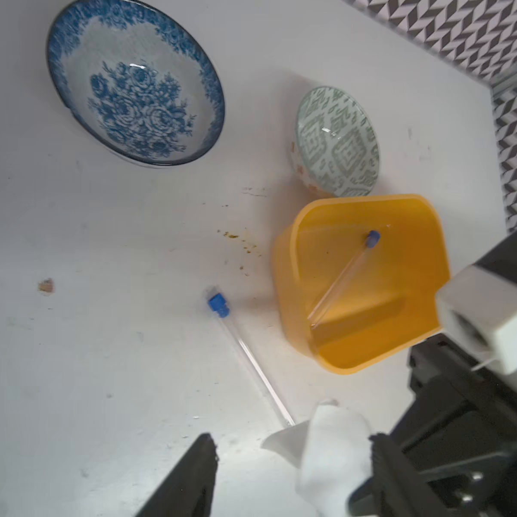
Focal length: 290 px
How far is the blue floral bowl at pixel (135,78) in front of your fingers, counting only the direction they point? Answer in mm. 238
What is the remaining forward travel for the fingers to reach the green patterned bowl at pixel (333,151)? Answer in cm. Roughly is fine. 34
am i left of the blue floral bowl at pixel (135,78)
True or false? False.
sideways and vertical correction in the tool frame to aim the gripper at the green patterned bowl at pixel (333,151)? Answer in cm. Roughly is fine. right 7 and up 5
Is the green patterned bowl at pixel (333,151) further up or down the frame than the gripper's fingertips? Up.
